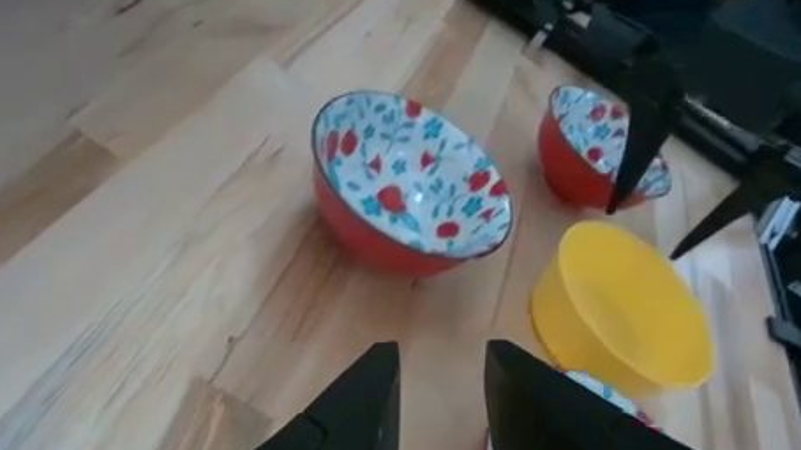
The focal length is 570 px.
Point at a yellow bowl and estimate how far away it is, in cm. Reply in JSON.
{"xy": [621, 323], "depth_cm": 39.5}
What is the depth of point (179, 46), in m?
0.367
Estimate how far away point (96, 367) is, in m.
0.230
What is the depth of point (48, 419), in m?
0.212
